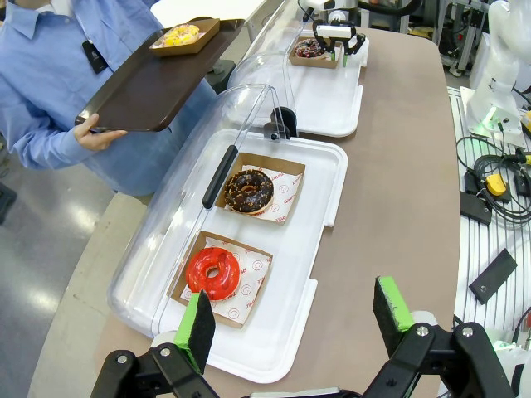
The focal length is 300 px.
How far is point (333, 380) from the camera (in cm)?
39.8
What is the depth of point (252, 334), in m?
0.44
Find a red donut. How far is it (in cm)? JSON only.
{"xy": [221, 285], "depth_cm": 46.1}
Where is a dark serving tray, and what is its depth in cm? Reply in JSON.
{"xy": [144, 94], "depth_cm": 51.5}
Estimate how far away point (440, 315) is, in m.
0.42
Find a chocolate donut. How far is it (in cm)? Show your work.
Pixel: (250, 190)
Endpoints: (225, 191), (273, 191)
Size in pixels = 273 − 225 = 48 px
Actual size ≈ 9.1 cm
Distance = focal length × actual size ÷ size in pixels = 300 × 9.1 ÷ 48 = 56.9 cm
